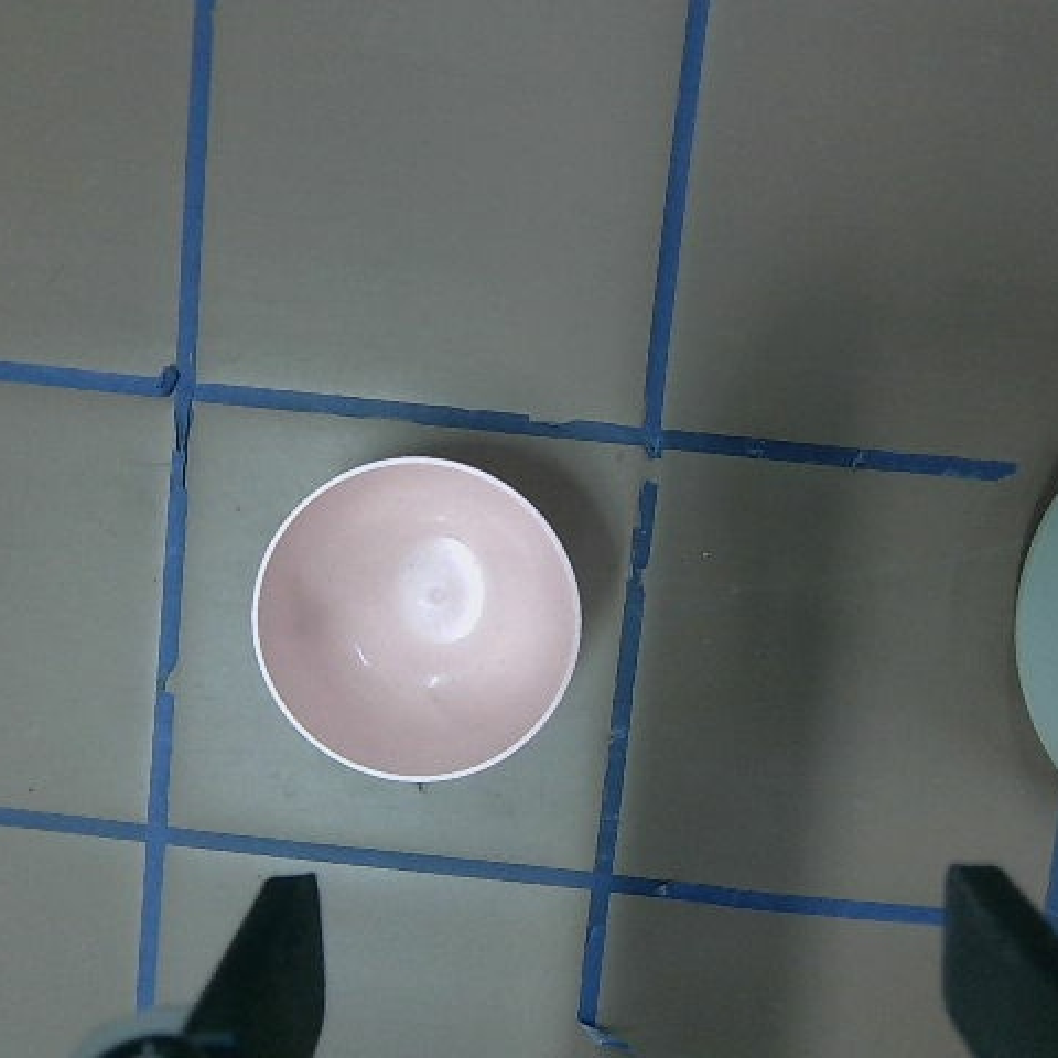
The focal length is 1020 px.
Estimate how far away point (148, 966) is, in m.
0.55
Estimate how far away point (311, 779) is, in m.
0.54
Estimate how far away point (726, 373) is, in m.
0.51
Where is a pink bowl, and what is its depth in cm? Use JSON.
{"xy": [415, 607], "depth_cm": 51.9}
